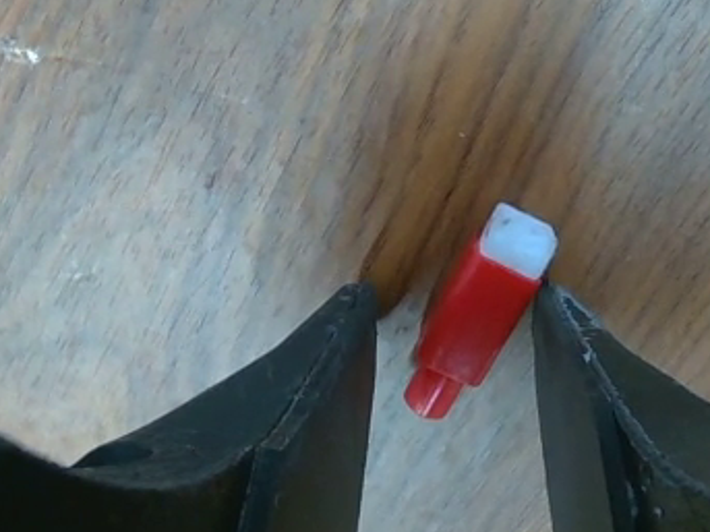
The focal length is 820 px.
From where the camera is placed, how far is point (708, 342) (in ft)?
0.48

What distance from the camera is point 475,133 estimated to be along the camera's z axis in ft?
0.45

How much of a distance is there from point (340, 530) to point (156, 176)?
0.07 metres

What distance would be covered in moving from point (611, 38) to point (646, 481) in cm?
8.2

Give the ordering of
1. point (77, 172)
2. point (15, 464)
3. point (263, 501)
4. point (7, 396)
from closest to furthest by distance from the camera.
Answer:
point (15, 464) → point (263, 501) → point (77, 172) → point (7, 396)

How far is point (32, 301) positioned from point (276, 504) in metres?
0.10

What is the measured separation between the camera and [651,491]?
6.2cm

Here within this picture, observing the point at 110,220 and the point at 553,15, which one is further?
the point at 110,220

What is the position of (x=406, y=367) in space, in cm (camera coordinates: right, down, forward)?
(1.0, 1.9, 15.8)

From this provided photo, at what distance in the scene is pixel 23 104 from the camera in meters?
0.15

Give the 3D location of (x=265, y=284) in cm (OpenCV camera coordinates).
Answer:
(-1.6, 0.3, 15.5)

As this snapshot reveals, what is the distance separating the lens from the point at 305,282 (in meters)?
0.15

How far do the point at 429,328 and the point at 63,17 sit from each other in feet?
0.27

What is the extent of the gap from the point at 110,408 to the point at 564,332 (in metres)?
0.10

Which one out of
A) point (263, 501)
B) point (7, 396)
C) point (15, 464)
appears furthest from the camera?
point (7, 396)

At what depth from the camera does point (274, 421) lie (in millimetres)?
89

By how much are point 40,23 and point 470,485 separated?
117 mm

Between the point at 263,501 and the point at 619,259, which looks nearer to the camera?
the point at 263,501

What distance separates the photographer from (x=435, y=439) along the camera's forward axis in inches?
6.42

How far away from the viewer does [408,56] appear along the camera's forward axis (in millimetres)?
134

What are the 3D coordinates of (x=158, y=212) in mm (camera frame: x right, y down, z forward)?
(-35, -10, 152)

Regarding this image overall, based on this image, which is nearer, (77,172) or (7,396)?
(77,172)

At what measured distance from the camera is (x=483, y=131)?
0.14 metres
